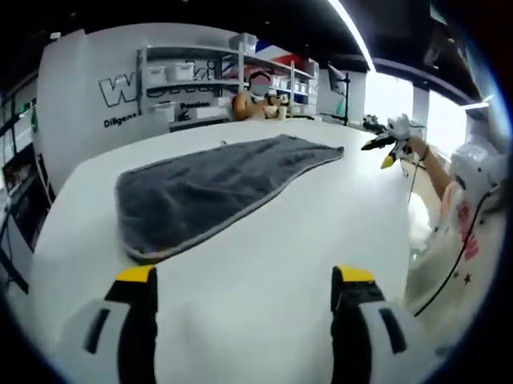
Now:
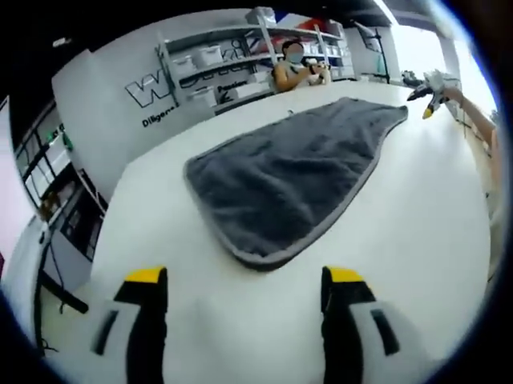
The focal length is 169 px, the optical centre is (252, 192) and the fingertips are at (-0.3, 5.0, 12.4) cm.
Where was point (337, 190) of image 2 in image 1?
[218, 216]
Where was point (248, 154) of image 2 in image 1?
[166, 177]
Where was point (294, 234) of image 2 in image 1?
[168, 243]
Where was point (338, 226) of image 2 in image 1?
[207, 244]
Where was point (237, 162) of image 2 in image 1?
[155, 182]
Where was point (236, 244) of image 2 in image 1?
[127, 243]
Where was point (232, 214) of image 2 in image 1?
[132, 223]
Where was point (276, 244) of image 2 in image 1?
[154, 248]
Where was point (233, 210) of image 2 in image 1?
[135, 219]
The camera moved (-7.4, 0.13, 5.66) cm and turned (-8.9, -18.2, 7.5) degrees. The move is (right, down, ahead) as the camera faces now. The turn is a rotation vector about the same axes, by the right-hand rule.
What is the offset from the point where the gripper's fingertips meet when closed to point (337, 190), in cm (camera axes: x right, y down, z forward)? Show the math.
Match in image 1: (218, 216)
Lens distortion: too large to triangulate
Depth: about 19.0 cm
Right of the camera: about 10.4 cm
Down from the camera: about -0.3 cm
Offset = (right, down, depth) - fingertips = (10.4, -0.3, 19.0) - (-0.3, 5.0, 12.4) = (10.7, -5.3, 6.6) cm
Is that point where the fingertips would close? no
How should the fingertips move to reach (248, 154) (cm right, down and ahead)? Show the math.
Match in image 1: (166, 177)
Lens distortion: too large to triangulate
Depth: about 31.7 cm
Right of the camera: about -0.9 cm
Down from the camera: about -7.1 cm
Offset = (right, down, depth) - fingertips = (-0.9, -7.1, 31.7) - (-0.3, 5.0, 12.4) = (-0.6, -12.1, 19.3) cm
Is that point where the fingertips would close? no
